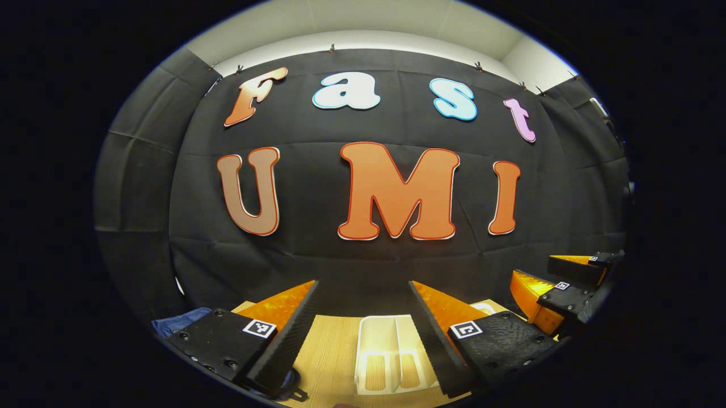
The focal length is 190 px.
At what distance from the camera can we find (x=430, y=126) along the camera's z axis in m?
0.461

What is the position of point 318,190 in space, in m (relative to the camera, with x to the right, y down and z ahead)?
(-0.118, -0.060, 0.495)

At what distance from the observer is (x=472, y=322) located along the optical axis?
63 mm

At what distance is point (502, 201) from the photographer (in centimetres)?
46.3

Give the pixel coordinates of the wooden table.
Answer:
[328,357]

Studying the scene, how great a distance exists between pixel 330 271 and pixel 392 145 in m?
0.473

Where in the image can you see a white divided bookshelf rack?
[392,354]

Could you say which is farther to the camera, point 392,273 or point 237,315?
point 392,273

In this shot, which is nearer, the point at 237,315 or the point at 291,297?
the point at 237,315

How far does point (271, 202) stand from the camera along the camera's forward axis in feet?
1.593

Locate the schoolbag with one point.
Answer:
(178, 321)

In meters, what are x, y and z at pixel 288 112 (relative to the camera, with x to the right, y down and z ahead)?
(-0.230, -0.350, 0.472)

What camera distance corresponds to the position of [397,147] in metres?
0.468

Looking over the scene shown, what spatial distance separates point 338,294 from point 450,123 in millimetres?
743

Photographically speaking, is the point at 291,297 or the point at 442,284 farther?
the point at 442,284

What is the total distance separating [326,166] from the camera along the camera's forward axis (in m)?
0.483

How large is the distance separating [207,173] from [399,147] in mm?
693

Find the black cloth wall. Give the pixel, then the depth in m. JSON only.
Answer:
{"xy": [363, 260], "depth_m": 0.537}

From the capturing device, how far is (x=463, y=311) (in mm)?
81

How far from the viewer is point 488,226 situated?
47.8cm

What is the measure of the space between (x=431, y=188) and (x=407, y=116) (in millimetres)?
253
